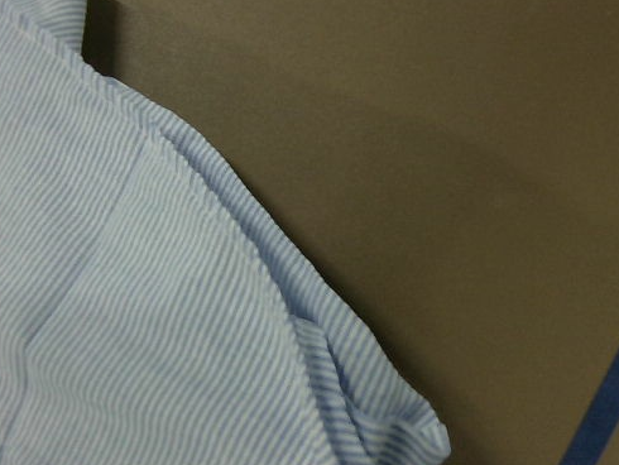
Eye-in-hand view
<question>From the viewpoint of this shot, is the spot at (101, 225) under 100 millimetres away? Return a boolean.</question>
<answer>false</answer>
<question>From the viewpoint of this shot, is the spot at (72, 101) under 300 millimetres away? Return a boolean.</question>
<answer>true</answer>
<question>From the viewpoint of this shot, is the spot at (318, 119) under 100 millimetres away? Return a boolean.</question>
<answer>false</answer>
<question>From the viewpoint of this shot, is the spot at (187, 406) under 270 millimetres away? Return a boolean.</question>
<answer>true</answer>
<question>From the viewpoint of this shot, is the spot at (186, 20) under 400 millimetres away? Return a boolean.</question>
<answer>true</answer>
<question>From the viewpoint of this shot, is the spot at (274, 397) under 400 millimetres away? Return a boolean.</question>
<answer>true</answer>
